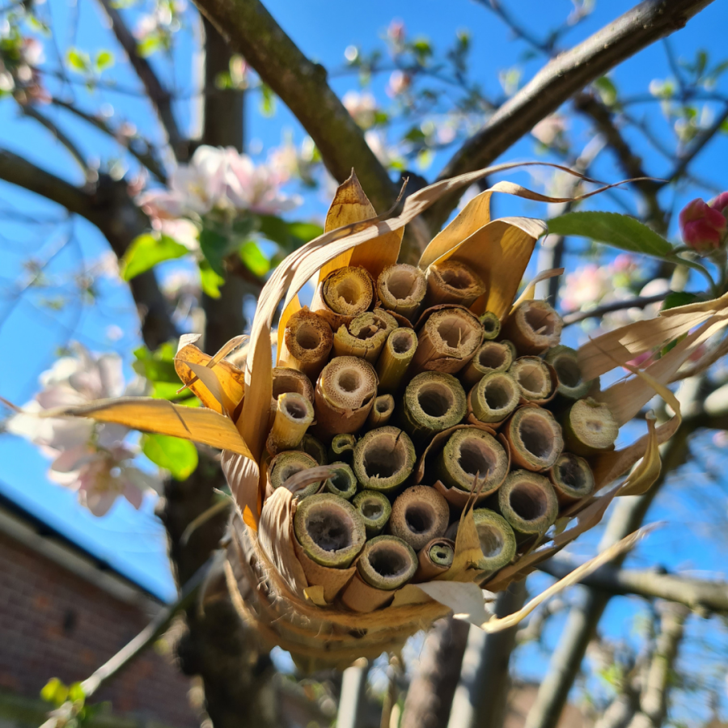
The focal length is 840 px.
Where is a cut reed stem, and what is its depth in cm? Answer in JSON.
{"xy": [471, 461], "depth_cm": 18.2}
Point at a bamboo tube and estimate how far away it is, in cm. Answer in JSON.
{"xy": [344, 396], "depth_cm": 17.5}
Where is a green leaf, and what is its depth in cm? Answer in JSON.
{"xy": [611, 231], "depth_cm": 20.6}
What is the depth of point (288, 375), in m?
0.182
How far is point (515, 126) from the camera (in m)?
0.264
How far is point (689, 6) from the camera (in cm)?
21.6
